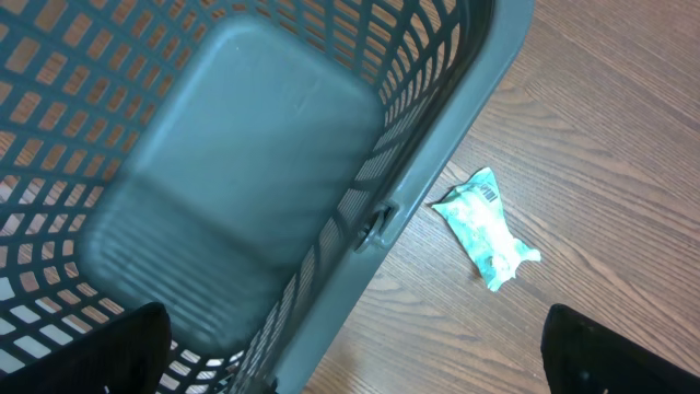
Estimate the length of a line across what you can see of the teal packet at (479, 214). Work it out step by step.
Actual span ≈ 12.3 cm
Edge pixels: (459, 185), (516, 267)
Span in pixels = √((516 − 459)² + (267 − 185)²) = 100 px
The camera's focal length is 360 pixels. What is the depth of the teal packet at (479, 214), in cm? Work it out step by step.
Depth = focal length × actual span / span in pixels = 360 × 12.3 / 100 = 44.3 cm
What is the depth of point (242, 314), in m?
0.415
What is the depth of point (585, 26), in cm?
44.3
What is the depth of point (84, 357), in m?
0.067
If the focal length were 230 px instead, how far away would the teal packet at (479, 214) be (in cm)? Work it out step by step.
Depth = focal length × actual span / span in pixels = 230 × 12.3 / 100 = 28.3 cm
